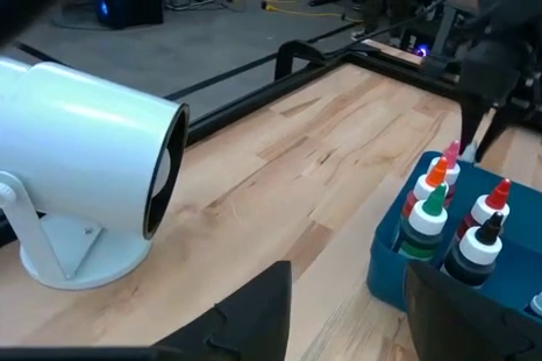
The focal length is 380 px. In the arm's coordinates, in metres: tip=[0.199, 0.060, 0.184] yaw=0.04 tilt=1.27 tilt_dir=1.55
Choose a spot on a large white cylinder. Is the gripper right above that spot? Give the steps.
Large white cylinder: at (47, 124)
Going straight down, the gripper lands: below the image
Offset right in the image ~ -0.170 m
Offset up in the image ~ 0.137 m
Image right, in the arm's axes = (cos(yaw), sin(yaw)) = (cos(0.04), sin(0.04)) = (0.999, 0.040)
Image up, in the arm's axes = (-sin(yaw), cos(yaw)) = (-0.040, 0.999)
Move = offset right * image right + offset up * image up = -0.170 * (0.999, 0.040) + 0.137 * (-0.040, 0.999) = (-0.175, 0.130) m
Target = tip + move = (0.199, 0.060) + (-0.175, 0.130) = (0.024, 0.190) m
Length of the move = sqrt((-0.175)**2 + 0.130**2) = 0.218 m
Lined up (within 0.02 m)? 0.218 >= 0.02, so no
